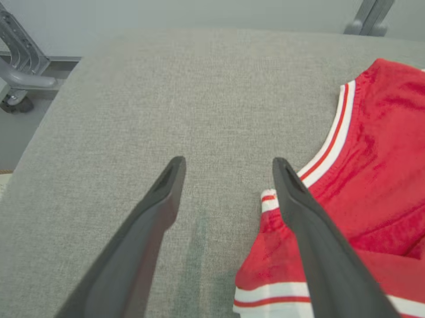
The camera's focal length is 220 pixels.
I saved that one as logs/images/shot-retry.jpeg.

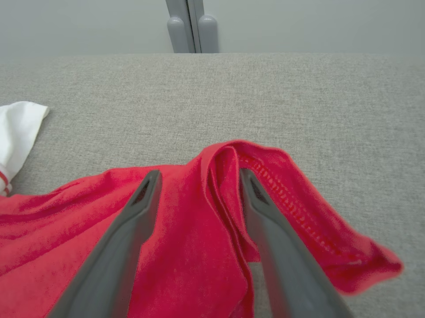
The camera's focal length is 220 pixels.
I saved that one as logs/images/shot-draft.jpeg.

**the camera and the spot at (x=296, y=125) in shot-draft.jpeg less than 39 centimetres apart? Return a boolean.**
true

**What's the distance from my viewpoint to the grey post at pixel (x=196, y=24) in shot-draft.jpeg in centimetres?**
47.3

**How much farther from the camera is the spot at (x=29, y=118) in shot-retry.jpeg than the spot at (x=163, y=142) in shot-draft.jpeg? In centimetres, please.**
57.4

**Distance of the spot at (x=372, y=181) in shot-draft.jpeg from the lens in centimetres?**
15.2

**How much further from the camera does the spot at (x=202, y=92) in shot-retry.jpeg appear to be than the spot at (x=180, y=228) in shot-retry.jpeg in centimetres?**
6.5

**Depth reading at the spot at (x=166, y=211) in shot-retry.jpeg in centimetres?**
8.3

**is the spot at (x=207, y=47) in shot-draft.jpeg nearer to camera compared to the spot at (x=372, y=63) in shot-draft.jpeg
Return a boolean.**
false

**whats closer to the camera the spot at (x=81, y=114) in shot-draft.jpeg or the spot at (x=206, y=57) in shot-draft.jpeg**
spot at (x=81, y=114) in shot-draft.jpeg

